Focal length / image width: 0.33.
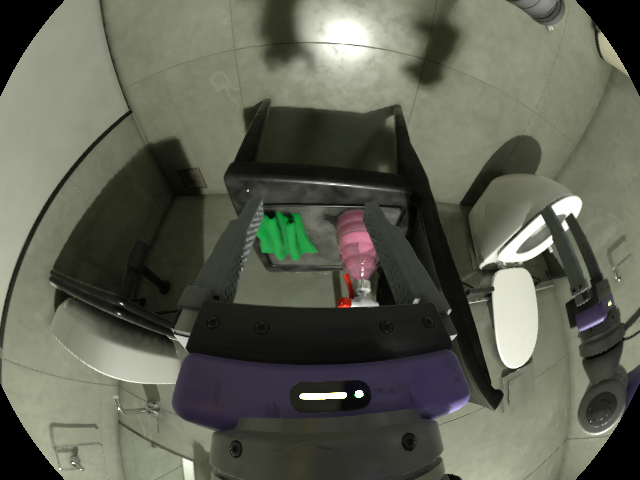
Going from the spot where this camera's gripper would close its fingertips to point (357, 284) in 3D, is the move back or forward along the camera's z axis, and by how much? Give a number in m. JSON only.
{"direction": "forward", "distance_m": 0.198}

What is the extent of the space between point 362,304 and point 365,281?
0.044m

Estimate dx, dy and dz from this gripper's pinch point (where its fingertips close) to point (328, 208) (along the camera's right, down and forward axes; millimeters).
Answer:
(22, -40, 265)

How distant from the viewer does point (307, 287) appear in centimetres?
73.6

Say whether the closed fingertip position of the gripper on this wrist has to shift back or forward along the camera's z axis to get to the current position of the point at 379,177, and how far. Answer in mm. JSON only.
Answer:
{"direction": "forward", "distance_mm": 226}

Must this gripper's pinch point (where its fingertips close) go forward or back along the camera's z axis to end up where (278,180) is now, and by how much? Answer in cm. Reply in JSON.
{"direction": "forward", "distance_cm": 20.3}

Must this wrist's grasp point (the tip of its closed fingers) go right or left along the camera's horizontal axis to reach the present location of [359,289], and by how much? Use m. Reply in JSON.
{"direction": "right", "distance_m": 0.074}

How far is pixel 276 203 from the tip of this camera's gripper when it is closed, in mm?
280

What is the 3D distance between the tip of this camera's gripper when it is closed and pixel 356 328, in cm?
12.1

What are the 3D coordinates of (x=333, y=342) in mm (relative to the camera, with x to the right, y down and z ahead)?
(4, 28, 53)

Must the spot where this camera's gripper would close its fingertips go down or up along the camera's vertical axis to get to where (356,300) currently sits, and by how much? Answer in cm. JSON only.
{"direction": "down", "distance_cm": 12.5}

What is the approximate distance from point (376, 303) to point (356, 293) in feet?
0.176

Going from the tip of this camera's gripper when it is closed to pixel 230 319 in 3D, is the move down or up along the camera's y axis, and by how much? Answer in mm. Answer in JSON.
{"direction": "down", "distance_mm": 49}

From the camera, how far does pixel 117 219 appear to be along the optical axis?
0.568 metres

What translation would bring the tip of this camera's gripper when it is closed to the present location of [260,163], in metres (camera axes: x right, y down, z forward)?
(-0.112, -0.124, 0.217)

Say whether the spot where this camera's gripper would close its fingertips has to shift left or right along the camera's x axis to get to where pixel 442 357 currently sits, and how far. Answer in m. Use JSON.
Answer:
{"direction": "right", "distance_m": 0.040}

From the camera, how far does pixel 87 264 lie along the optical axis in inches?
16.16

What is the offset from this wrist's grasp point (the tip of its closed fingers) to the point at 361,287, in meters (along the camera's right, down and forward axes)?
(0.077, 0.108, 0.192)

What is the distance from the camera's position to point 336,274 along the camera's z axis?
2.515 ft

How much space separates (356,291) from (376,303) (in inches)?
2.14
